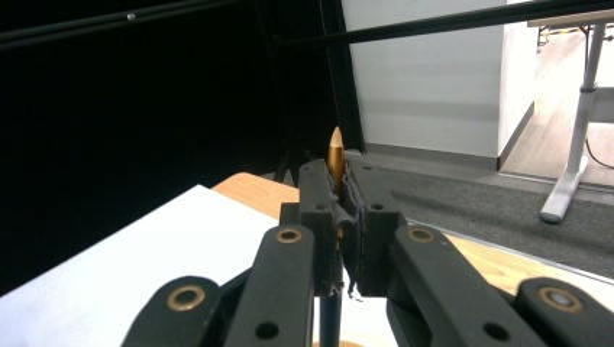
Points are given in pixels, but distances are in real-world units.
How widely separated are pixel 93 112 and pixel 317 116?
833 millimetres

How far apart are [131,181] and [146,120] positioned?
0.719 ft

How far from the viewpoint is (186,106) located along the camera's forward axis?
1178mm

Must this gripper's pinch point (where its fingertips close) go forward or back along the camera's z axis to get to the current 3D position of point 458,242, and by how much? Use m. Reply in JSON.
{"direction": "forward", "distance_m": 0.263}

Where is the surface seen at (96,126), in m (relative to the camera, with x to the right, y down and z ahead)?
(-0.661, -0.147, 0.984)

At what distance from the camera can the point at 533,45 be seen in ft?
5.521

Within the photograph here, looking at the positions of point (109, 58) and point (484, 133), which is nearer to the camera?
point (109, 58)

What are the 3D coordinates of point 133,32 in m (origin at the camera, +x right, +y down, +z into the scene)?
(-0.557, -0.455, 1.009)

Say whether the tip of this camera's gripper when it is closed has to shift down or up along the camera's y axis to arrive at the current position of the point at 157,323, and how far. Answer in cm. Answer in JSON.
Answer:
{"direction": "down", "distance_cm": 1.8}

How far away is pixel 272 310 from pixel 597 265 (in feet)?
4.388

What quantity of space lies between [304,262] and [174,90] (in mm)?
1215

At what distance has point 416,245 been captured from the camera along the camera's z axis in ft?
0.225

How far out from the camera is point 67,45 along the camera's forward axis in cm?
89.9

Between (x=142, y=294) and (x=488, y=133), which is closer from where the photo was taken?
(x=142, y=294)

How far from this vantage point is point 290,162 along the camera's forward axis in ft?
5.155

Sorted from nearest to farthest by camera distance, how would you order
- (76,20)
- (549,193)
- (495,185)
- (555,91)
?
(76,20) → (549,193) → (495,185) → (555,91)

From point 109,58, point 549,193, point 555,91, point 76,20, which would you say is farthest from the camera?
point 555,91

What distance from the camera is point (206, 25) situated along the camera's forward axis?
1169 mm

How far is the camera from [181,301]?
0.186 feet

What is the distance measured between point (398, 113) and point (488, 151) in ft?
1.549

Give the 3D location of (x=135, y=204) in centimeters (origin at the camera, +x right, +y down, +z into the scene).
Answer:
(-61.0, 11.3, 111.8)

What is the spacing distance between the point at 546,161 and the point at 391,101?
787 mm

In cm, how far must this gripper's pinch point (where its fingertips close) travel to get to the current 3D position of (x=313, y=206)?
3.1

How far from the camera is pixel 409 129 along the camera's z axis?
1699mm

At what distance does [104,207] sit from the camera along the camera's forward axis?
104.9 cm

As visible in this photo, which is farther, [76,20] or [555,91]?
[555,91]

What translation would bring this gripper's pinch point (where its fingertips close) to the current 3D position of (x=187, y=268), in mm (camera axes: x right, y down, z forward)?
(-167, 120, 304)
